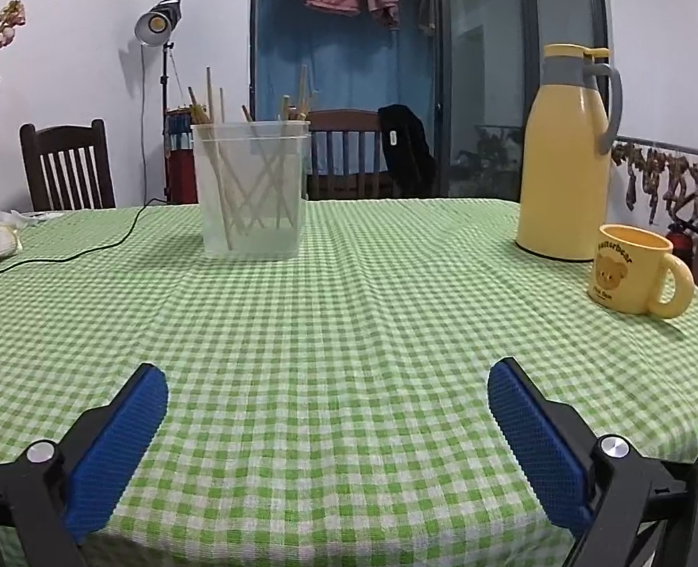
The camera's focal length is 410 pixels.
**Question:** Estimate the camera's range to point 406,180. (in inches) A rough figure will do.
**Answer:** Approximately 53 in.

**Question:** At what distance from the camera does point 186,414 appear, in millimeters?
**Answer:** Maybe 241 mm.

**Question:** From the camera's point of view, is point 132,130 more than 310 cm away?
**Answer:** no

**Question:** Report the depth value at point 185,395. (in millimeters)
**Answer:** Roughly 258 mm from the viewpoint.

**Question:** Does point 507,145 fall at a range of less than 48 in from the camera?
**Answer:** no

